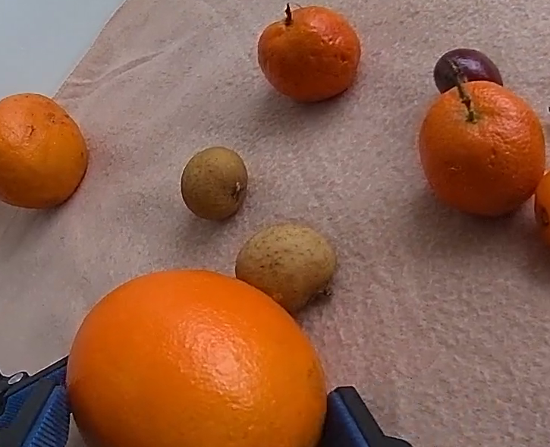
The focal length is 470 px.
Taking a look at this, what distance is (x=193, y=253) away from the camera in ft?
0.59

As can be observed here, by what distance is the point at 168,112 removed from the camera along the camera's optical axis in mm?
237

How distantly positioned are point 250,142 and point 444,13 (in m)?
0.10

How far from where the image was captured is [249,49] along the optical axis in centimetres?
22.5

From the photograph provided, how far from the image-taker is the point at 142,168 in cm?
22.8

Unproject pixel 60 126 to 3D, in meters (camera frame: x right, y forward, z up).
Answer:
(-0.121, 0.245, 0.059)

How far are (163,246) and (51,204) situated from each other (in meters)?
0.10

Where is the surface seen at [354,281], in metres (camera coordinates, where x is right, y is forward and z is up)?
(0.024, 0.139, -0.017)

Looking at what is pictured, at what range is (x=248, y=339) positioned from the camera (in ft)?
0.32

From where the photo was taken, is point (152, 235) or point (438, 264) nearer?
point (438, 264)

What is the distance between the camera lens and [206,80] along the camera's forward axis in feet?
0.76

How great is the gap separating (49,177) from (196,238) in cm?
11.1

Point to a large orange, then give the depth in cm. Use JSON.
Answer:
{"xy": [199, 382], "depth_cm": 8.9}

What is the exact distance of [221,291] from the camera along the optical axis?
106 mm

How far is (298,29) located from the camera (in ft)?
0.55

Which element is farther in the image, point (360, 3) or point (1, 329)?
point (1, 329)

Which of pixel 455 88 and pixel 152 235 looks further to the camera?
pixel 152 235

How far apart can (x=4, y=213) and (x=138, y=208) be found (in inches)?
5.88
